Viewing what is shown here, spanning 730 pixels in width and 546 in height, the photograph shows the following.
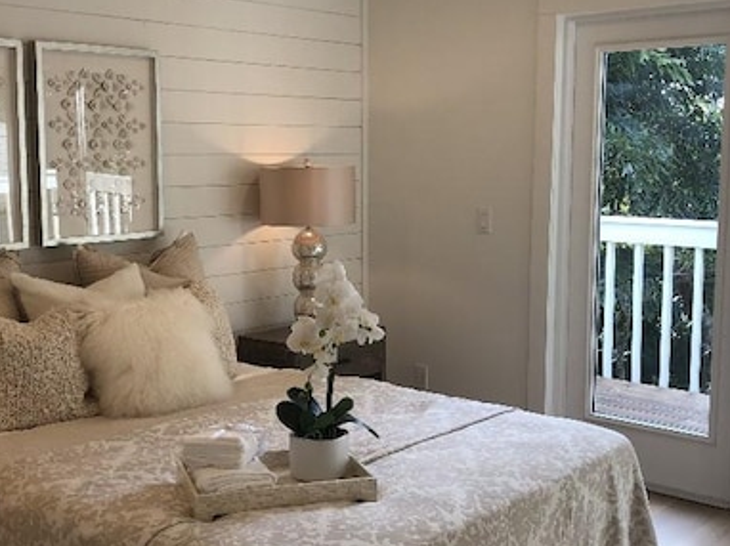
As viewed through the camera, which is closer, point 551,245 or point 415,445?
point 415,445

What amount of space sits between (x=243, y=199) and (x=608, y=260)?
1.63 m

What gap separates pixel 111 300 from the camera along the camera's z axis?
3.48 m

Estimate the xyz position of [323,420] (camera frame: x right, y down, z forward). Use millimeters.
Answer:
(-102, 368, 2522)

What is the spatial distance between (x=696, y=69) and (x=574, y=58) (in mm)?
533

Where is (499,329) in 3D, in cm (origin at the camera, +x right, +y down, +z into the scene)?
(62, 26, 472)

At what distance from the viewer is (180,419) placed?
312cm

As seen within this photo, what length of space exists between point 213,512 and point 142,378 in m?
0.96

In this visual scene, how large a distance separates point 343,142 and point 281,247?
0.64m

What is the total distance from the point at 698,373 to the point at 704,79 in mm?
1201

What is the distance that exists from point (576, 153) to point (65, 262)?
2.20 metres

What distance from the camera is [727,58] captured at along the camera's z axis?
4.04m

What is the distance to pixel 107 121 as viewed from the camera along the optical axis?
3.95 m

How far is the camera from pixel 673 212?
14.0ft

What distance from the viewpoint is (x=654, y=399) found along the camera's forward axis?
14.4 feet

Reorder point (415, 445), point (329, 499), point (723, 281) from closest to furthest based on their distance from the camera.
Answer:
point (329, 499)
point (415, 445)
point (723, 281)

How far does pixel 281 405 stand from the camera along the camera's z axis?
2.58 m

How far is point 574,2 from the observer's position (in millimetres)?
4311

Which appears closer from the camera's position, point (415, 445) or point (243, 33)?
point (415, 445)

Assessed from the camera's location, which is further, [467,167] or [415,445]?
[467,167]

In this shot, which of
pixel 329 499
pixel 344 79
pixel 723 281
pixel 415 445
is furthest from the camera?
pixel 344 79

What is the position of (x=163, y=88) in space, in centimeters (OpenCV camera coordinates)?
(-83, -76, 419)

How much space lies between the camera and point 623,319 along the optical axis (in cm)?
446
